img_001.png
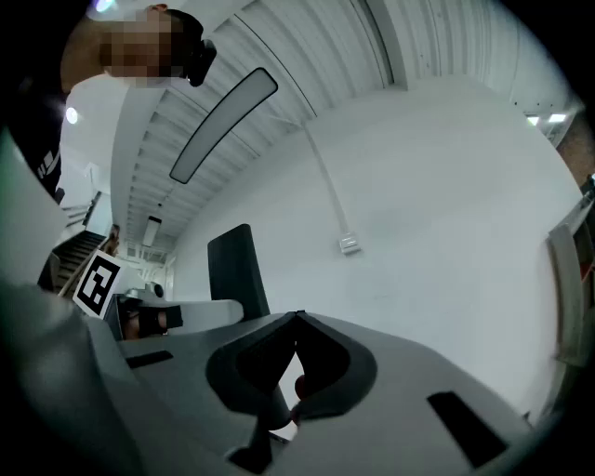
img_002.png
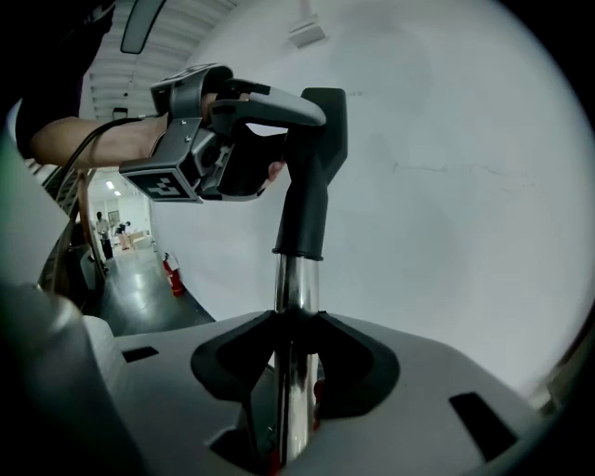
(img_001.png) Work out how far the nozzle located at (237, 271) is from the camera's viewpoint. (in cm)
16.0 centimetres

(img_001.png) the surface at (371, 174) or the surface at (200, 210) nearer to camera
the surface at (371, 174)

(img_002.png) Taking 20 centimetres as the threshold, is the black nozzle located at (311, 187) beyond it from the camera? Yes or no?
no

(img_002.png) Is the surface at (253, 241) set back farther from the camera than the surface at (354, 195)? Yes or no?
yes

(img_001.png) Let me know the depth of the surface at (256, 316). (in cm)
13.6 centimetres

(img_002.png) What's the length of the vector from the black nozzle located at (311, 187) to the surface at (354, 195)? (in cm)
16.5 centimetres

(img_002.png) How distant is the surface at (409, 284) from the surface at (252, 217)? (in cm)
38.7 centimetres

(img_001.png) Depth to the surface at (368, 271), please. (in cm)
58.4 centimetres

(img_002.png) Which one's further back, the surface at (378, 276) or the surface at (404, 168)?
the surface at (378, 276)

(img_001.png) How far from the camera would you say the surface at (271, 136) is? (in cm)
124.7 centimetres

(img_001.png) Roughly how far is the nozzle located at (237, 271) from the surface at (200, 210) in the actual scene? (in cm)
238.6 centimetres

